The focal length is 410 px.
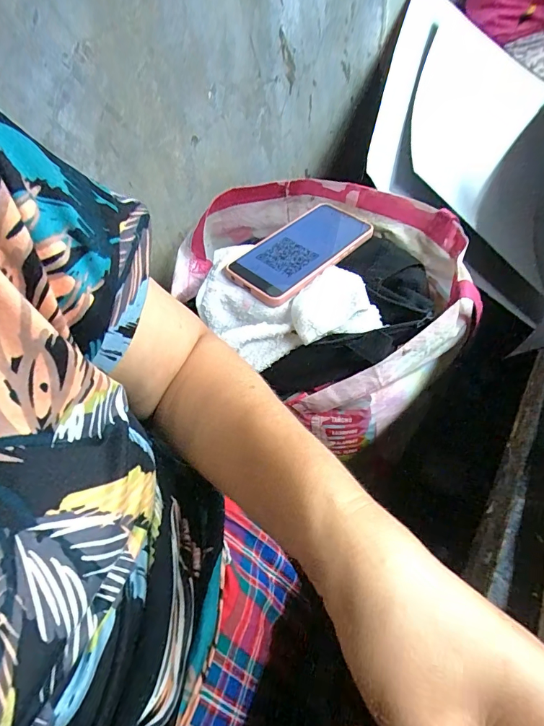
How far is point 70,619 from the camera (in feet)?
0.594

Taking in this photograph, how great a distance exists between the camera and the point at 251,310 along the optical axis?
1.329ft

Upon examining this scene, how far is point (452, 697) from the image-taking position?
123 mm

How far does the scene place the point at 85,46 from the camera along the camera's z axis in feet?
1.373

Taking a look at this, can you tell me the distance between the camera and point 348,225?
18.25 inches

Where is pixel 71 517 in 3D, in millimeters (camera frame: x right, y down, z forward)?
(-93, 71, 188)

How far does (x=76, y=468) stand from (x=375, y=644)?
14.9cm

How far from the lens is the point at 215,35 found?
562 mm

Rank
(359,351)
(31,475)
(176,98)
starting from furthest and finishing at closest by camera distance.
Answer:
(176,98), (359,351), (31,475)

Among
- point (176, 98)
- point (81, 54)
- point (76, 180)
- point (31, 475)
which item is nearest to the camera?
point (31, 475)

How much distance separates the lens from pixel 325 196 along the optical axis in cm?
52.6

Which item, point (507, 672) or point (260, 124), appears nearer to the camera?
point (507, 672)

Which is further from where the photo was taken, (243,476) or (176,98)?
(176,98)

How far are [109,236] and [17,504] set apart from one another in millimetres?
133

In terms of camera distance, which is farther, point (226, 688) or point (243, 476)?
point (226, 688)

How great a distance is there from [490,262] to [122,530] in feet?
2.533

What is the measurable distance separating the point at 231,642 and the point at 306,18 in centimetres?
94.6

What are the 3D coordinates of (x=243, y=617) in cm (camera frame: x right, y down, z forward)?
(-2.0, 18.2, 28.9)

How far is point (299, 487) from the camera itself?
0.587 feet

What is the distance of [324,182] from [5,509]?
475mm

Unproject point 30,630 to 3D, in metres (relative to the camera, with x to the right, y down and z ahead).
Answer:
(-0.102, 0.113, 0.172)

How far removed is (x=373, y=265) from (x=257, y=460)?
28.0 centimetres

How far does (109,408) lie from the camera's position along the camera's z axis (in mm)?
213
